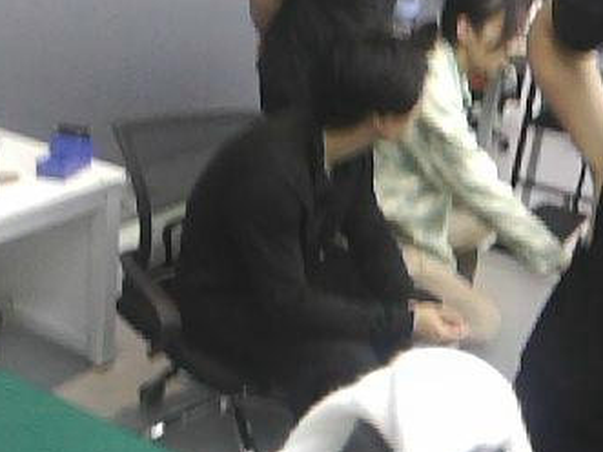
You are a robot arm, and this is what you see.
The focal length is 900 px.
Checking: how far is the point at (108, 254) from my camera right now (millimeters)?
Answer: 2547mm
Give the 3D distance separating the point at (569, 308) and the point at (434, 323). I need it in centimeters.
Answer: 93.4cm
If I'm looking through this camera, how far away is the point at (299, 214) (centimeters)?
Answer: 166.1cm
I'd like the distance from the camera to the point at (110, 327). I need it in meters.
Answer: 2.676m
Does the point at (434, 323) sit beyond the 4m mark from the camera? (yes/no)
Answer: no
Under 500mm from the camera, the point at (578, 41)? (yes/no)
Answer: no
